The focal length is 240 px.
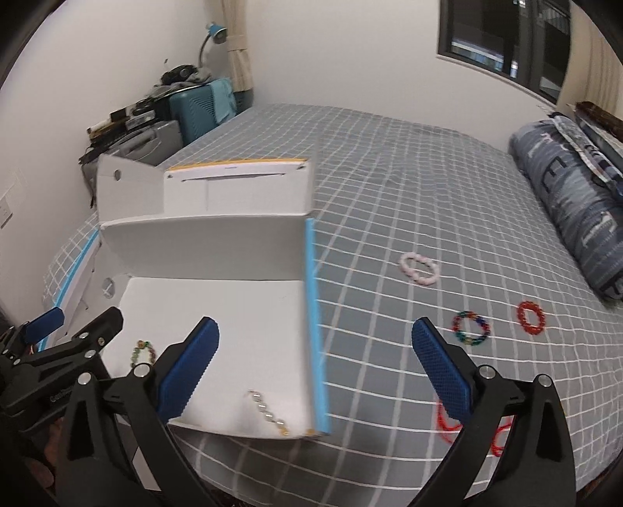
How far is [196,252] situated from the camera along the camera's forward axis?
304mm

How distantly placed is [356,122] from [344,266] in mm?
837

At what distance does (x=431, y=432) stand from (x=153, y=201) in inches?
24.44

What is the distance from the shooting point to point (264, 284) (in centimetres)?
34.6

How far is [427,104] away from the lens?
895mm

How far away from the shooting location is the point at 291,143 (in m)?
0.824

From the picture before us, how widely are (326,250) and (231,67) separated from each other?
118.3 cm

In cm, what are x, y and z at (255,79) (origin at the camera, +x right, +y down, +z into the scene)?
(-35.4, -97.5, 105.6)

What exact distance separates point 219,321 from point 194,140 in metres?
0.973

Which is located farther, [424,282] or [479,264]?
[479,264]

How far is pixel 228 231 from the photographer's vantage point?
0.284m

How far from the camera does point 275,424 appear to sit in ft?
0.687

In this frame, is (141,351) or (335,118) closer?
(141,351)

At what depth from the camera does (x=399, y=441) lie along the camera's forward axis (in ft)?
0.620

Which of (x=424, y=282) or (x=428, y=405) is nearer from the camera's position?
(x=428, y=405)

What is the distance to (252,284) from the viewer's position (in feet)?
1.133

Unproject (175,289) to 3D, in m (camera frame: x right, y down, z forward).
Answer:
(-0.225, 0.058, 0.326)

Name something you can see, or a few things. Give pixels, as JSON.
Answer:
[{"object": "red cord", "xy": [445, 425]}, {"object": "red bracelet", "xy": [531, 317]}, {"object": "strand", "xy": [266, 413]}, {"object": "pink bracelet", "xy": [419, 269]}, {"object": "multicoloured bracelet", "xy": [470, 327]}, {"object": "rolled blue quilt", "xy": [576, 203]}]
